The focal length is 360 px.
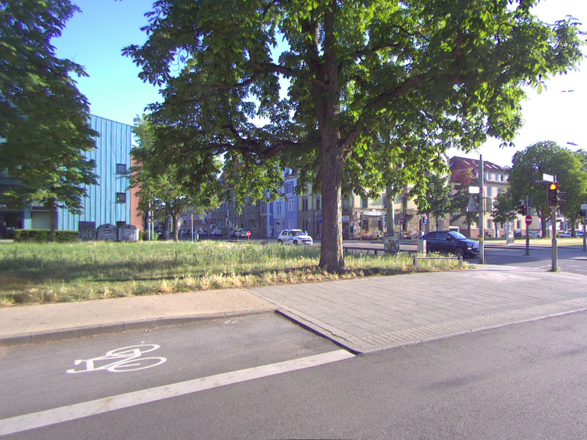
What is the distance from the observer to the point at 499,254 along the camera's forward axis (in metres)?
18.7

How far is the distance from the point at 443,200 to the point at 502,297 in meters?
42.3

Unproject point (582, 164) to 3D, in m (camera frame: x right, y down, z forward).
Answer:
(50.89, -9.45, 60.96)

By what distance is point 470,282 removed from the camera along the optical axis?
8720 millimetres

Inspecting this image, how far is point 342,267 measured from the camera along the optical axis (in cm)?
987

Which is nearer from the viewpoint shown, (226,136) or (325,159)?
(325,159)

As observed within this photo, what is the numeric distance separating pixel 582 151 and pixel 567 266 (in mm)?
66174

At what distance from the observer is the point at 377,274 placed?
959cm

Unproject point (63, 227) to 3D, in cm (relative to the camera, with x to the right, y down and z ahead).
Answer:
(-2480, 75, 4042)

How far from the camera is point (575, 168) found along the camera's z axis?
5355cm

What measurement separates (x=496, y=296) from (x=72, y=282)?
8.61m

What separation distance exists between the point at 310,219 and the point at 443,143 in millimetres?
50660

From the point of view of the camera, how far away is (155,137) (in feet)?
36.4

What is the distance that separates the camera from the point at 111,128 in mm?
42978

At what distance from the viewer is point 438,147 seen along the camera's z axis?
13959 millimetres

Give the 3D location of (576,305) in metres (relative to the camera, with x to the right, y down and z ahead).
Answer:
(5.27, 1.52, 6.43)

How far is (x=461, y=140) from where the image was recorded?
12443 millimetres

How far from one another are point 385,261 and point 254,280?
494 centimetres

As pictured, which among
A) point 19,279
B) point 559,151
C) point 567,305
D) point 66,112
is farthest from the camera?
point 559,151

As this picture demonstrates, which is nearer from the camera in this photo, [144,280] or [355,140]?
[144,280]

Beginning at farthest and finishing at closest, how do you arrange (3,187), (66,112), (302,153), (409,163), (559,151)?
1. (559,151)
2. (3,187)
3. (409,163)
4. (302,153)
5. (66,112)

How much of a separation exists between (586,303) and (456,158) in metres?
76.9

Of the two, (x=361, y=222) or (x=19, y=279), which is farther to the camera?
(x=361, y=222)
